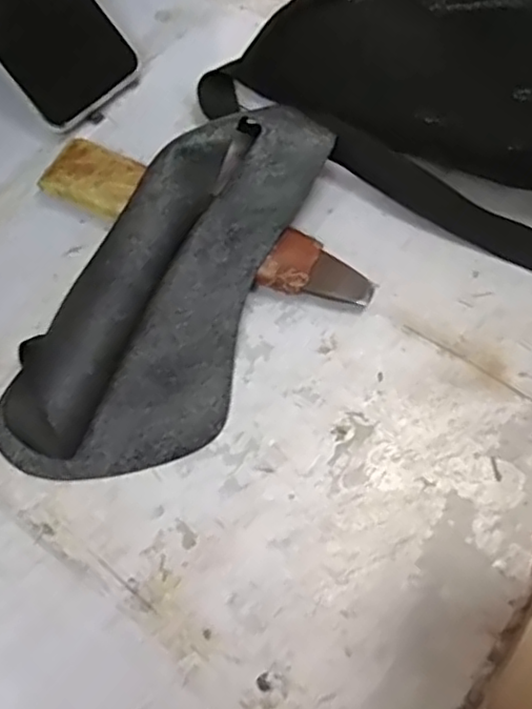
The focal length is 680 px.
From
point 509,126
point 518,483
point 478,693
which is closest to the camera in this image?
point 478,693

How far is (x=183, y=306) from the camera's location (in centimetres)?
34.1

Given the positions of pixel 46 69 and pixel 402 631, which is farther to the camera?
pixel 46 69

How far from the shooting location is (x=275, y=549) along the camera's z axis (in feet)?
1.03

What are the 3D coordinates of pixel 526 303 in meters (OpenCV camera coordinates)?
(0.132, -0.027, 0.358)

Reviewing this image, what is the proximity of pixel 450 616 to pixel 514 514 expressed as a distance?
0.174ft

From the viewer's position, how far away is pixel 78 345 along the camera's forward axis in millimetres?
316

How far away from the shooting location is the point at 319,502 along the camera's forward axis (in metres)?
0.32

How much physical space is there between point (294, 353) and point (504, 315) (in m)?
0.11

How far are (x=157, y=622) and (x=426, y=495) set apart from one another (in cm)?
13.1

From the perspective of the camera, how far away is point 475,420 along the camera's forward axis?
1.098ft

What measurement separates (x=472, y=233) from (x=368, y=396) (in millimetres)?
108

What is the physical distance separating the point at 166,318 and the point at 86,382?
52mm

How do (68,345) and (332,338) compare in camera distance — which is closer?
(68,345)

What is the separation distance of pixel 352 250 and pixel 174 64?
0.17m

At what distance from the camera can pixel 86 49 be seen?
0.38 m

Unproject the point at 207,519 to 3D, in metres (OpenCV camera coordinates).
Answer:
(-0.027, 0.074, 0.317)

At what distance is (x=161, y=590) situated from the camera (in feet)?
1.00

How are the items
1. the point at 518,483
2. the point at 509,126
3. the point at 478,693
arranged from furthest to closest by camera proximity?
the point at 509,126, the point at 518,483, the point at 478,693

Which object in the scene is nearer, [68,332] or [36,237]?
[68,332]

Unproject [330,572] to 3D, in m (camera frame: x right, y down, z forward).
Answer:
(0.027, 0.094, 0.311)

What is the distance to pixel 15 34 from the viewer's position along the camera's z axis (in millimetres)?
367

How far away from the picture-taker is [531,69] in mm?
348
